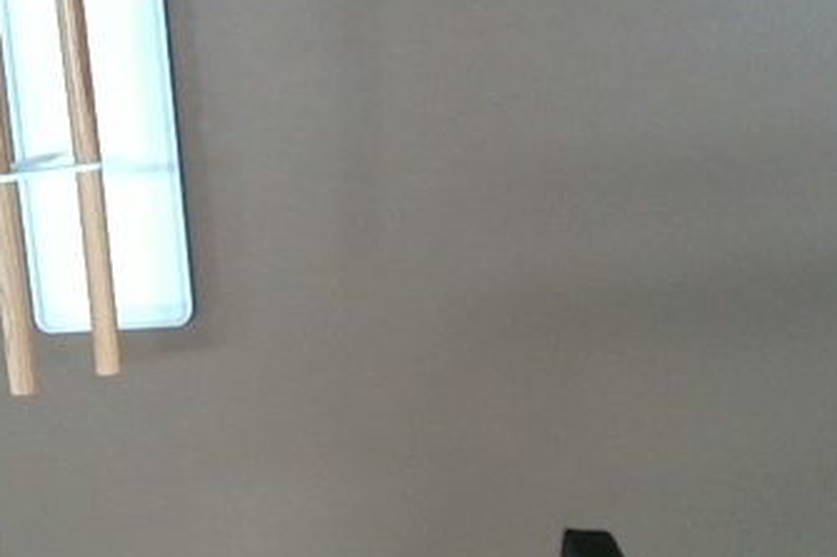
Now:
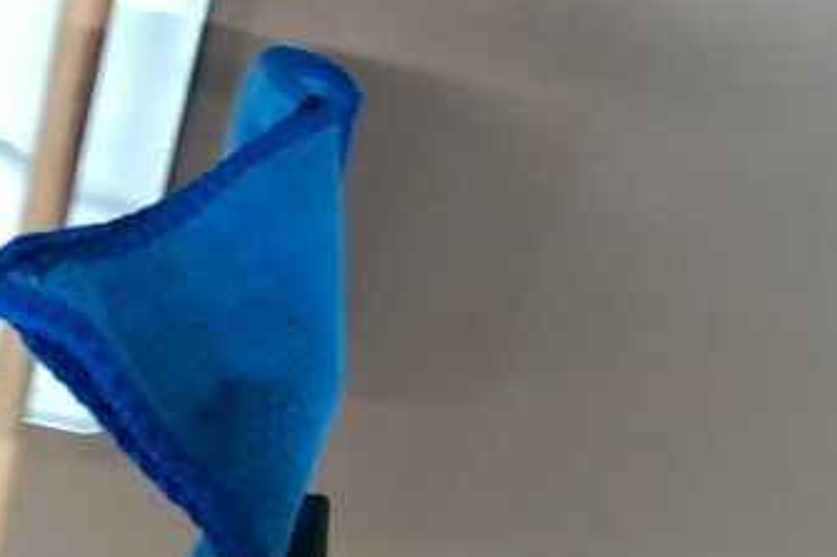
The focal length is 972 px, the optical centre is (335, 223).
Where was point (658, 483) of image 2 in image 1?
[588, 251]
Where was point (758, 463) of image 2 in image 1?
[656, 213]
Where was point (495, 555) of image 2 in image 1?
[493, 343]
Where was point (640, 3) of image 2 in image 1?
out of view
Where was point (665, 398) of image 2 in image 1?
[562, 185]
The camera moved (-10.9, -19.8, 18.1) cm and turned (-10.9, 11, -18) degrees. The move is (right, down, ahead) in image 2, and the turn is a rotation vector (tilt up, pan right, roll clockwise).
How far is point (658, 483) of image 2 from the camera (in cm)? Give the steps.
Match in image 1: (588, 251)
Lens distortion: small
Corrected for the turn = (588, 251) rotated by (10.9, -11, 18) degrees = (408, 116)
Parallax in y = 116 - 483 = -367 px
Pixels from centre = 116 - 223 = -107 px
Depth = (focal length * move down - pixels from centre * move ahead) / parallax = (972 * (-19.8) - (-107) * 18.1) / (-367) = (-19245.6 - (-1936.7)) / (-367) = -17308.9 / (-367) = 47.2 cm
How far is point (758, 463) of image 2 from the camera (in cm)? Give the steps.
Match in image 1: (656, 213)
Lens distortion: small
Corrected for the turn = (656, 213) rotated by (10.9, -11, 18) degrees = (480, 101)
Parallax in y = 101 - 463 = -362 px
Pixels from centre = 101 - 223 = -122 px
Depth = (focal length * move down - pixels from centre * move ahead) / parallax = (972 * (-19.8) - (-122) * 18.1) / (-362) = (-19245.6 - (-2208.2)) / (-362) = -17037.4 / (-362) = 47.1 cm
